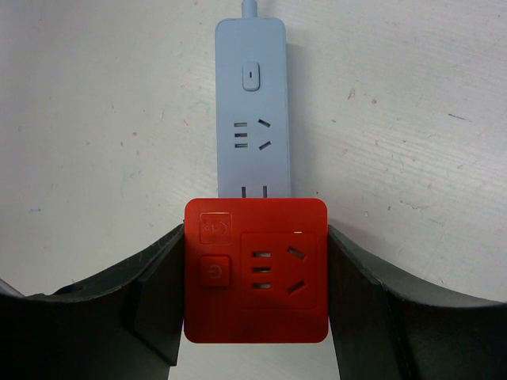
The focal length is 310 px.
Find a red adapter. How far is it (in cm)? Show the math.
Position in the image: (256, 252)
Edges: (255, 199), (255, 342)
Size in pixels = 342 - 199 = 143 px
Real size ≈ 5.8 cm
Distance from the camera = focal length * real size / size in pixels = 310 * 5.8 / 143 = 12.6 cm
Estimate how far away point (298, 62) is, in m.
0.210
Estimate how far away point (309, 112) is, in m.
0.209
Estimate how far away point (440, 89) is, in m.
0.184
